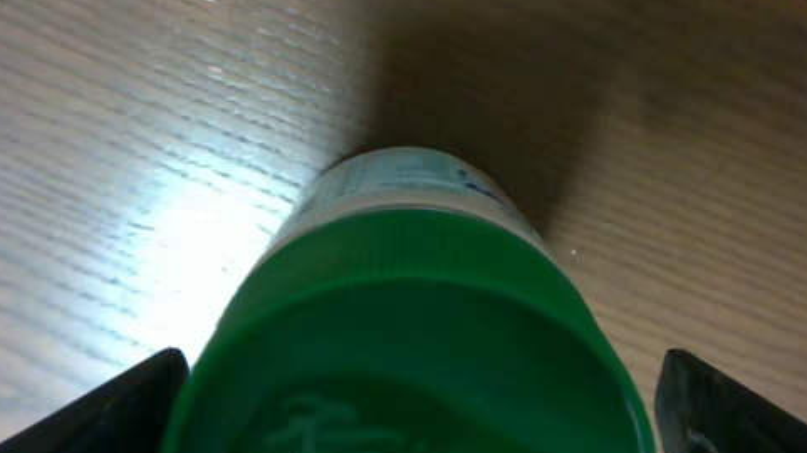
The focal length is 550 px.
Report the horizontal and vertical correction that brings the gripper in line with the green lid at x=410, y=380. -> 0.1 cm to the left; 2.1 cm up.
